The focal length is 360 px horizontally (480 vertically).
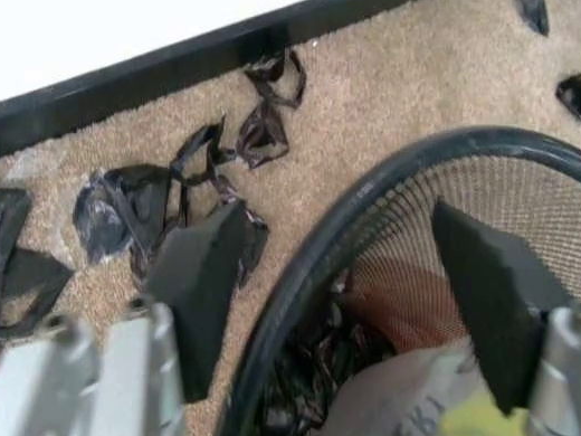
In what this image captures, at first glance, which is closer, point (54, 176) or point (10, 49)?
point (10, 49)

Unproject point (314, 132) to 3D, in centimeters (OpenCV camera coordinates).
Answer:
(2.9, -7.4, 42.2)

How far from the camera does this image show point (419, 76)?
0.472 meters

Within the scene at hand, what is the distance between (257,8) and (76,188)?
21.6 cm

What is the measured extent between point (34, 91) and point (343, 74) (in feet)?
1.029

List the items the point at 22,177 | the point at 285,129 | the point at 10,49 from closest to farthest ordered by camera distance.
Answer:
1. the point at 10,49
2. the point at 22,177
3. the point at 285,129

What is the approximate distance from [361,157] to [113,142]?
0.265m

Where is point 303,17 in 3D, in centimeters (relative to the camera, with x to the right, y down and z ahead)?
(1.6, -16.6, 40.3)

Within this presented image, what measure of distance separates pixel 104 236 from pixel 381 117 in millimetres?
320

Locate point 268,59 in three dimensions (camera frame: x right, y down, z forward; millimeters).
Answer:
(-23, -136, 422)

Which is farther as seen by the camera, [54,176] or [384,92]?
[384,92]

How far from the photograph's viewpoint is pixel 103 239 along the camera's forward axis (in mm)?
342

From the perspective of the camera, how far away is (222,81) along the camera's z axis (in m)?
0.407

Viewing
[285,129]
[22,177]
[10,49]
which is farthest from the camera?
[285,129]

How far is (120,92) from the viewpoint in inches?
13.81

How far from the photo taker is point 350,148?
428 mm

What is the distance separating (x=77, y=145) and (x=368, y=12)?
351 mm

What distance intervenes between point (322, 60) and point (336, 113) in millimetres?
53

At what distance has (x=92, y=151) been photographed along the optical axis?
0.359m

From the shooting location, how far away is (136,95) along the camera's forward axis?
0.365 meters

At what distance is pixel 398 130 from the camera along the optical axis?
448 mm

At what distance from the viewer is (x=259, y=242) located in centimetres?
37.8

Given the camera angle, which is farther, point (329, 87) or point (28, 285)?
point (329, 87)
